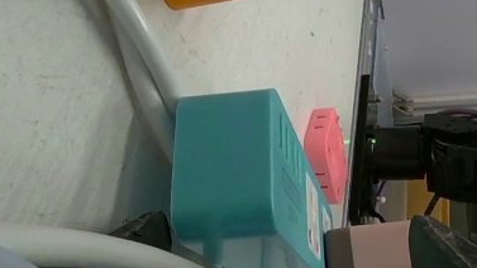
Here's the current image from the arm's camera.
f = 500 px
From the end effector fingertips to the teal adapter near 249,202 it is 15 mm.
